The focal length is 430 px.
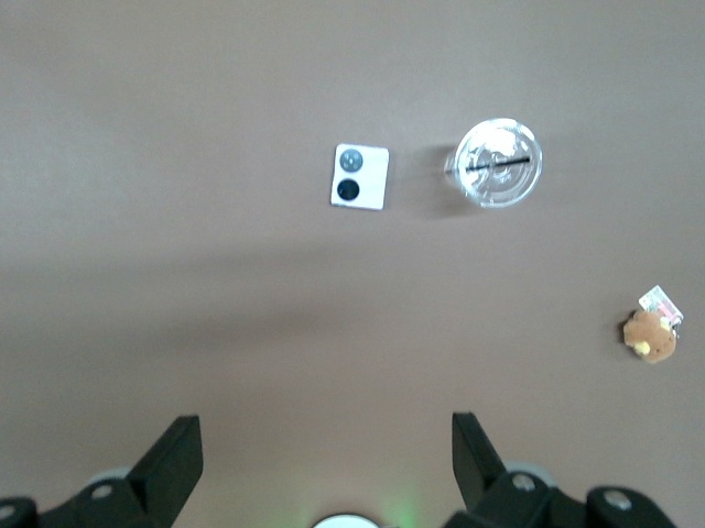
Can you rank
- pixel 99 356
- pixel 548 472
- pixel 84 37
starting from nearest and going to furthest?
pixel 84 37, pixel 99 356, pixel 548 472

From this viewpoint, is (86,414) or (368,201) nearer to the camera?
(368,201)

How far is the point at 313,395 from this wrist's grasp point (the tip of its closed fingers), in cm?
53.7

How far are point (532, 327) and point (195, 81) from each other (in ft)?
2.001

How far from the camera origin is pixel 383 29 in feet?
1.875

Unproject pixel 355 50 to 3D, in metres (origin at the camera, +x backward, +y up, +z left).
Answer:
(-0.577, 0.294, 0.000)

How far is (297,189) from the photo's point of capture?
614 mm

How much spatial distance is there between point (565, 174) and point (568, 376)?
0.318 meters

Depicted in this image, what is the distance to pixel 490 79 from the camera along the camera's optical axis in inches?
23.02

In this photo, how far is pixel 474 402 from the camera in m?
0.682

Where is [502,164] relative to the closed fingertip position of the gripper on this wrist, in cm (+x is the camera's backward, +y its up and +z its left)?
(-31.0, 17.3, -17.5)

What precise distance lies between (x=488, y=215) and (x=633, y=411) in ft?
1.348

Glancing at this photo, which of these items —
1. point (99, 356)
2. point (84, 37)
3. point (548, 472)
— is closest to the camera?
point (84, 37)

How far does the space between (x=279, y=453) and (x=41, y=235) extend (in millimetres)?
495

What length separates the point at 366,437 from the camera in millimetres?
692

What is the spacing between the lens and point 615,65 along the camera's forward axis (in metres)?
0.581

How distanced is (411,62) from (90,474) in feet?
2.694

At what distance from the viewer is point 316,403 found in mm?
680

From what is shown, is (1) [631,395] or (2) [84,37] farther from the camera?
(1) [631,395]

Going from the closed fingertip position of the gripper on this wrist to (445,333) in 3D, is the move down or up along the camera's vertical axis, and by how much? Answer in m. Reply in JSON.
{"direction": "down", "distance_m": 0.046}

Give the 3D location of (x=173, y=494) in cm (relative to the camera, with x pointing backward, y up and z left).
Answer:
(-12.8, -6.9, 5.5)

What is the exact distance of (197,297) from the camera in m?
0.644

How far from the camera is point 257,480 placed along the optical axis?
0.707m

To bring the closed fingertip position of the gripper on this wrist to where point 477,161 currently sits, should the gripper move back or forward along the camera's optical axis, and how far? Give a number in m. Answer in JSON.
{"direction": "forward", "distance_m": 0.317}

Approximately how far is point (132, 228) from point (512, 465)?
27.95 inches

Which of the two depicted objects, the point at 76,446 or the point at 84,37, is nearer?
the point at 84,37

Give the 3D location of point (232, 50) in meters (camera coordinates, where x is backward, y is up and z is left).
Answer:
(-0.576, 0.294, 0.166)
